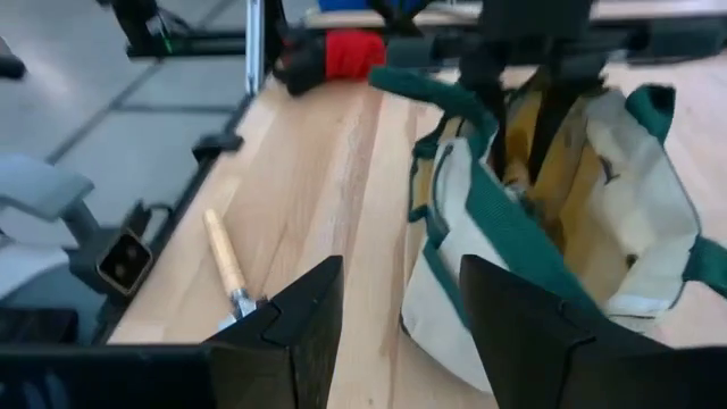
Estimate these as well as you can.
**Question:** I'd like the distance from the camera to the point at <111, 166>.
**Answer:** 180.1 centimeters.

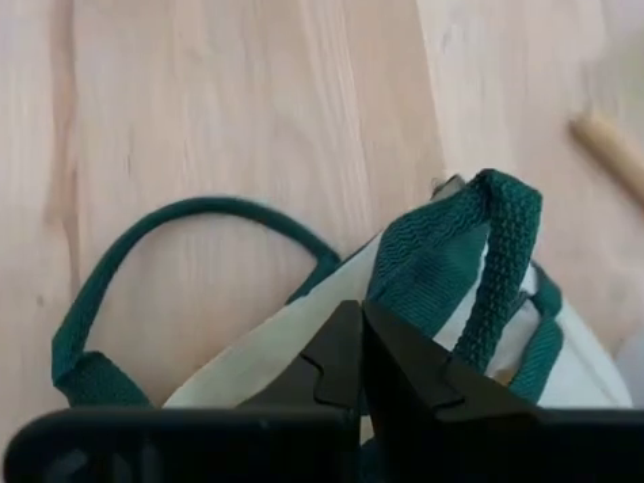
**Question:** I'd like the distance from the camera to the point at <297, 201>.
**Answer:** 21.9 centimeters.

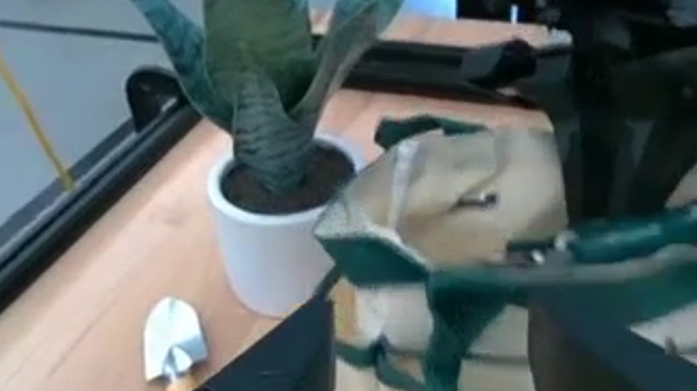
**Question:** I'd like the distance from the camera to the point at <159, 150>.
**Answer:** 57.0 centimeters.

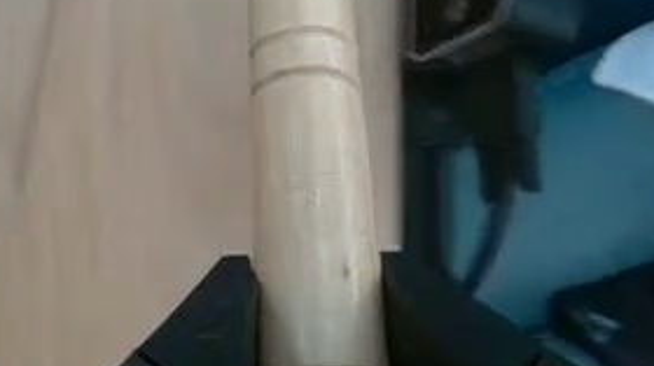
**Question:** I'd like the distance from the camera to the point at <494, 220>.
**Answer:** 23.2 centimeters.

